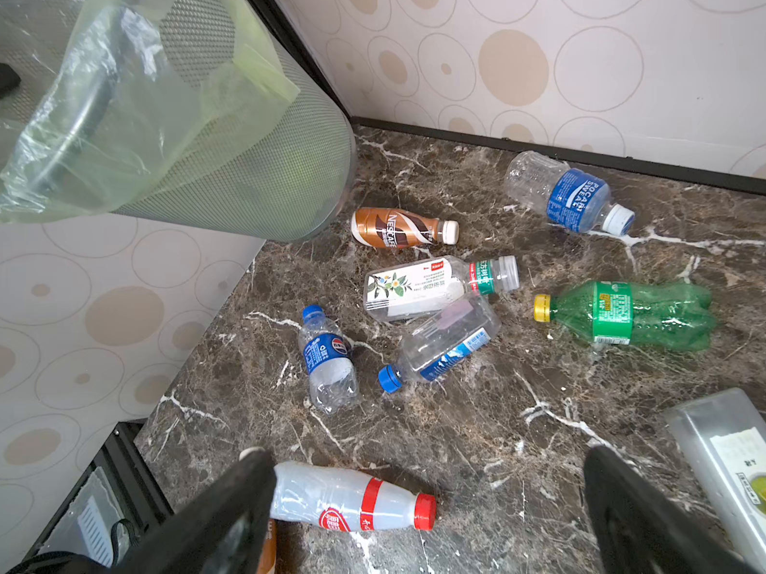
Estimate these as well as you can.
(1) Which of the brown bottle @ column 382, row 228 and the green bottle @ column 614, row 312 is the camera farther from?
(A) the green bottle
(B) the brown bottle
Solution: (B) the brown bottle
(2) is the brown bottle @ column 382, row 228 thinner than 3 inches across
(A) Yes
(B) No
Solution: (A) Yes
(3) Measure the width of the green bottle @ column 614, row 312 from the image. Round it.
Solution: 2 inches
